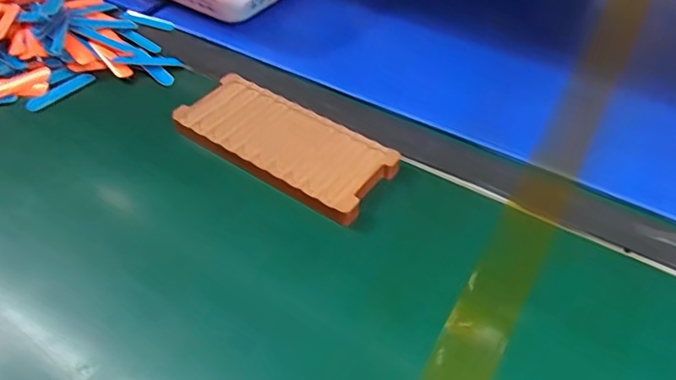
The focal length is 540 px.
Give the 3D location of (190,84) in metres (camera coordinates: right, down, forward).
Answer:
(-0.136, -0.098, 0.496)

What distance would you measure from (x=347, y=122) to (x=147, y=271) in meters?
0.253

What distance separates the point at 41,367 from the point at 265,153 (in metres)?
0.326

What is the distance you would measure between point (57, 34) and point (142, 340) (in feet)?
1.042

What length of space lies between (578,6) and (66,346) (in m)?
0.655

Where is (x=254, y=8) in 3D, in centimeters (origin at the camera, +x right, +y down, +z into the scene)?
(-8.6, -18.9, 55.7)

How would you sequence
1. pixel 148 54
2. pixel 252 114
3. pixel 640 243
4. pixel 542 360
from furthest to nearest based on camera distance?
pixel 148 54
pixel 252 114
pixel 640 243
pixel 542 360

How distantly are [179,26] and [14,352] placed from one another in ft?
1.141

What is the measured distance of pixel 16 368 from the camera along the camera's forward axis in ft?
1.656

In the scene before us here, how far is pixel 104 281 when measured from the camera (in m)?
0.502

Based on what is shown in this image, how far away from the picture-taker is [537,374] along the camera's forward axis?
297 mm

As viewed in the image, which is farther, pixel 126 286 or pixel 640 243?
pixel 126 286

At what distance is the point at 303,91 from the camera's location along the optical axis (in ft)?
1.549

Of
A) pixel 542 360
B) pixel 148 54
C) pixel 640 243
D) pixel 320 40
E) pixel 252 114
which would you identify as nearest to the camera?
pixel 542 360

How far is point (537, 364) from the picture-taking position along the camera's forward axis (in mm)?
300

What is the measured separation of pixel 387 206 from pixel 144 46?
0.289 m

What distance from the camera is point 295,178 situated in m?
0.392

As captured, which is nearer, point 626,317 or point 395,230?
point 626,317

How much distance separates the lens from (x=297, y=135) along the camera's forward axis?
1.368 feet

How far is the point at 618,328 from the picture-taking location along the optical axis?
324mm

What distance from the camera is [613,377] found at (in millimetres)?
303

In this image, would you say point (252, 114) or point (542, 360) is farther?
point (252, 114)

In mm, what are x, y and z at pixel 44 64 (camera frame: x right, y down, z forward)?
(-254, -109, 465)
